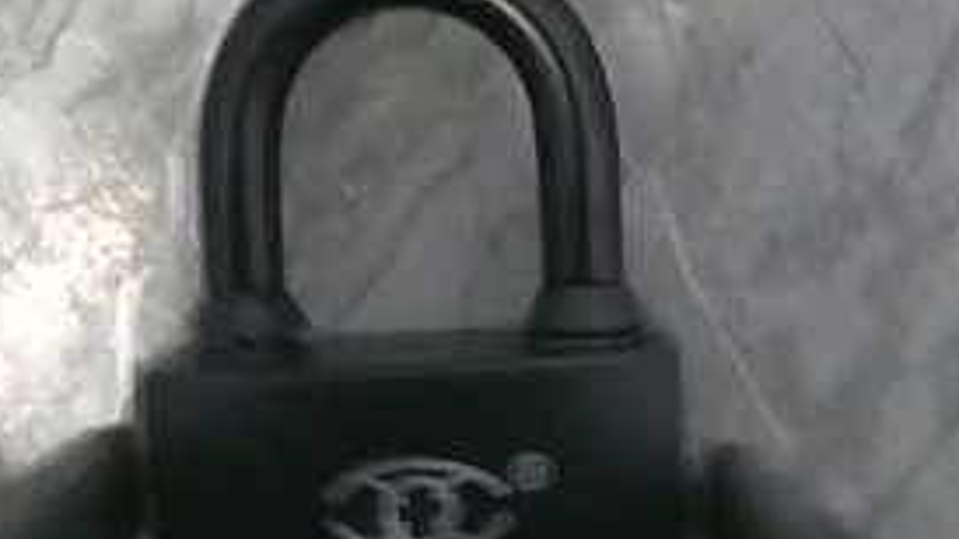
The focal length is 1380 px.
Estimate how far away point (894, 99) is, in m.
0.147
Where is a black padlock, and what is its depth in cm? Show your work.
Pixel: (414, 526)
Endpoints: (137, 406), (675, 375)
Apparent size = √((675 − 137)² + (406 − 375)²) = 539 px
Actual size ≈ 5.1 cm
Depth = focal length × actual size ÷ apparent size = 1380 × 5.1 ÷ 539 = 13.1 cm
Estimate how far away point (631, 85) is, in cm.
14.7
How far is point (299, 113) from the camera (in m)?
0.147
